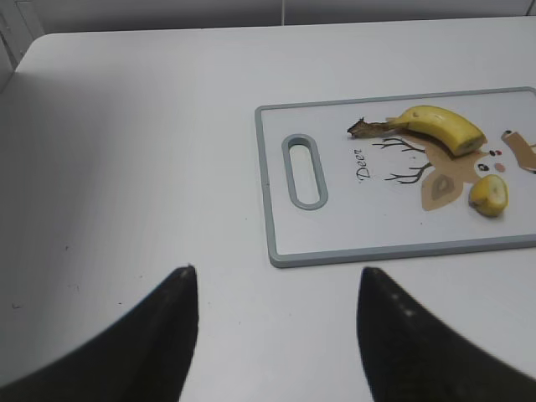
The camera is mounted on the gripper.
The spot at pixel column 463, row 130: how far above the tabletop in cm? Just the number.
3.4
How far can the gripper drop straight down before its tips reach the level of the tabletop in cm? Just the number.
22.3
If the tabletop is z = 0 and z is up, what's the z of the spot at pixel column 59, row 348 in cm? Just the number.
0.0
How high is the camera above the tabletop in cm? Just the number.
33.6
